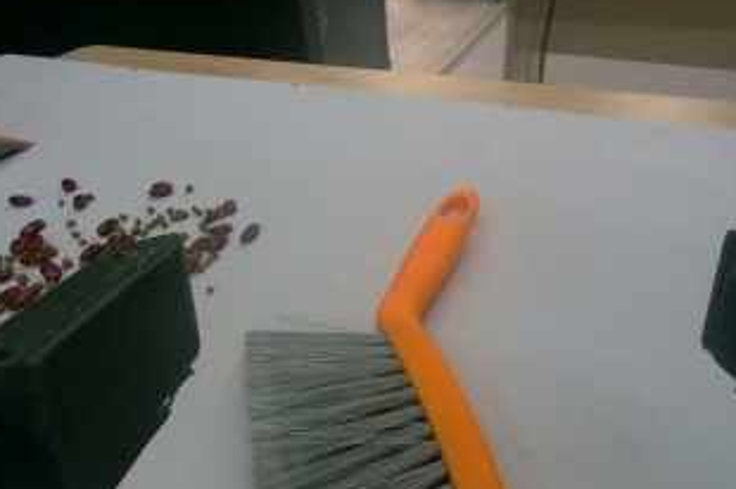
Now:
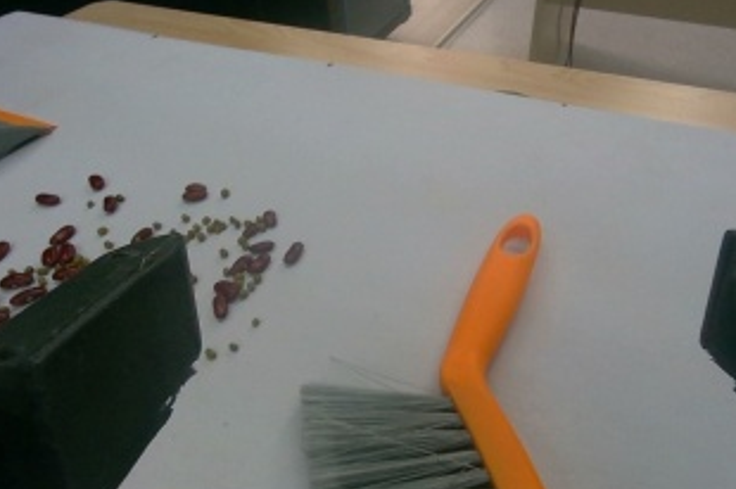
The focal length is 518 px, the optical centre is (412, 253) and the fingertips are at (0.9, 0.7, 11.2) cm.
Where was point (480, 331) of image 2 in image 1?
[418, 282]
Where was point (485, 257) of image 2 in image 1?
[426, 223]
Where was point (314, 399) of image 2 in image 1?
[257, 341]
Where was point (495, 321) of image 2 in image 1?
[432, 273]
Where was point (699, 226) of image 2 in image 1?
[631, 197]
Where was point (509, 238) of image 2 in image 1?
[449, 208]
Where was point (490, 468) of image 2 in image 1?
[418, 390]
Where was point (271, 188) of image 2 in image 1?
[232, 183]
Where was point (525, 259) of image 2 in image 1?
[463, 223]
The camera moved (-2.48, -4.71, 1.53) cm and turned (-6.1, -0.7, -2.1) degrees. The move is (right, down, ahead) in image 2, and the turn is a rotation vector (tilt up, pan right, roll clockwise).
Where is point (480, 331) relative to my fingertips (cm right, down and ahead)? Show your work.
In image 1: (418, 282)
Lens distortion: small
With the camera's turn undone = (418, 282) rotated by (6.1, 0.7, 2.1) degrees = (424, 227)
Parallax in y = 227 - 331 = -104 px
Pixels from centre = 227 - 253 = -26 px
Depth = (focal length · move down - pixels from centre · move ahead) / parallax = (518 · (-4.71) - (-26) · 1.53) / (-104) = (-2439.78 - (-39.78)) / (-104) = -2400 / (-104) = 23.1 cm
Right of the camera = (x - centre x) · depth / focal length = (480 - 412) · 23.1 / 518 = 3.0 cm
Down from the camera = (y - centre y) · depth / focal length = (331 - 253) · 23.1 / 518 = 3.5 cm
From the fingertips = (right, down, depth) - fingertips = (3.0, 3.5, 23.1) - (0.9, 0.7, 11.2) = (2.1, 2.8, 11.9) cm
If I closed now, would that point be between the fingertips? no
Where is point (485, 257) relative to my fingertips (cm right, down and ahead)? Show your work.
In image 1: (426, 223)
Lens distortion: small
With the camera's turn undone = (426, 223) rotated by (6.1, 0.7, 2.1) degrees = (435, 168)
Parallax in y = 168 - 257 = -89 px
Pixels from centre = 168 - 253 = -85 px
Depth = (focal length · move down - pixels from centre · move ahead) / parallax = (518 · (-4.71) - (-85) · 1.53) / (-89) = (-2439.78 - (-130.05)) / (-89) = -2309.73 / (-89) = 26.0 cm
Right of the camera = (x - centre x) · depth / focal length = (485 - 412) · 26.0 / 518 = 3.7 cm
Down from the camera = (y - centre y) · depth / focal length = (257 - 253) · 26.0 / 518 = 0.2 cm
From the fingertips = (right, down, depth) - fingertips = (3.7, 0.2, 26.0) - (0.9, 0.7, 11.2) = (2.8, -0.5, 14.8) cm
If I closed now, would that point be between the fingertips? no
